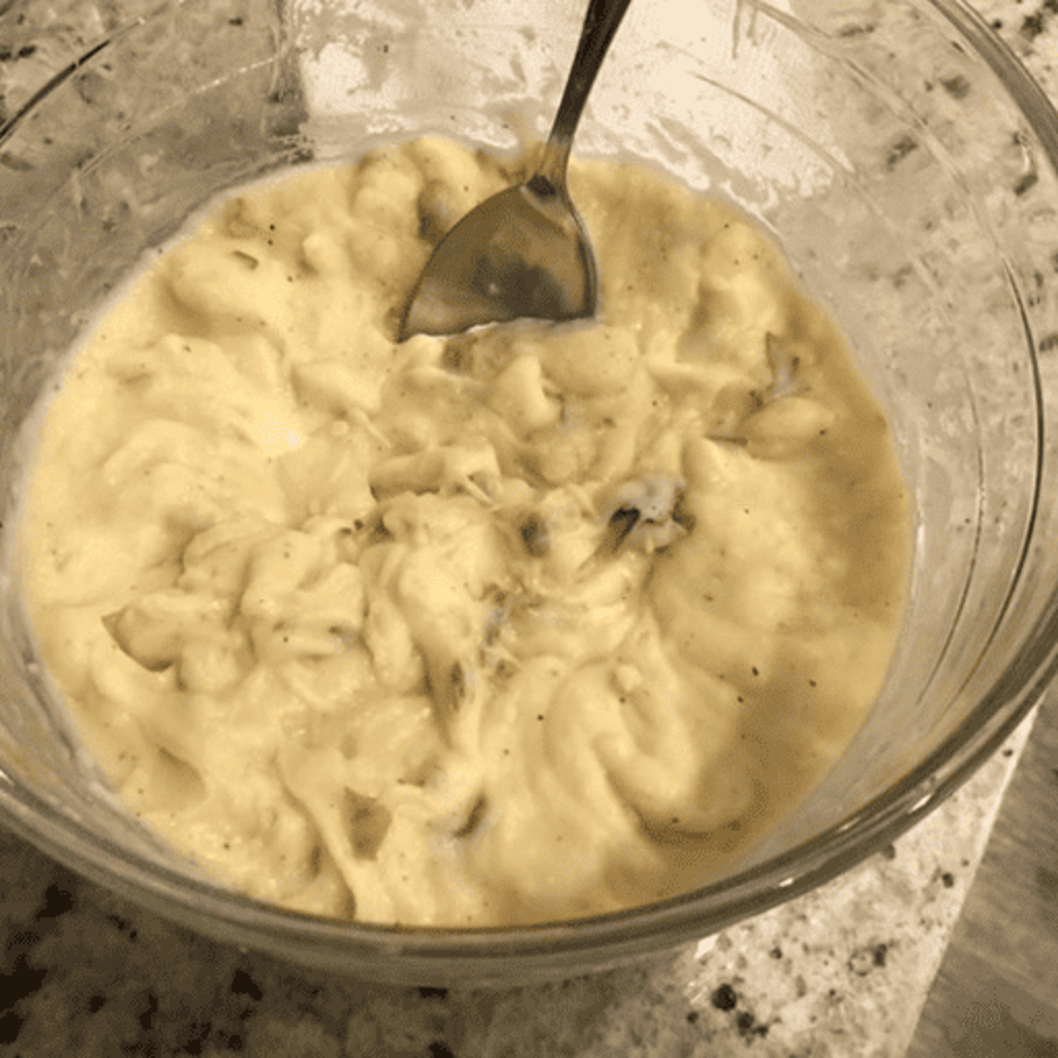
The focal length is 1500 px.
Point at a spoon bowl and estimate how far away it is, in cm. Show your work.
Location: (507, 265)
Edges: (401, 325), (585, 232)
Size in pixels = √((585 - 401)² + (325 - 232)²) = 206 px
Real size ≈ 4.3 cm
Depth = focal length × real size / size in pixels = 1500 × 4.3 / 206 = 31.3 cm
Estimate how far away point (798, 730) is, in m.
0.269
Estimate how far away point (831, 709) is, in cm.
27.0
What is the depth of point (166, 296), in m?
0.316
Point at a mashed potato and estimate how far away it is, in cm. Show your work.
Location: (463, 550)
Edges: (23, 544), (904, 563)
Size in pixels = √((904 - 23)² + (563 - 544)²) = 881 px
Real size ≈ 16.6 cm
Depth = focal length × real size / size in pixels = 1500 × 16.6 / 881 = 28.3 cm
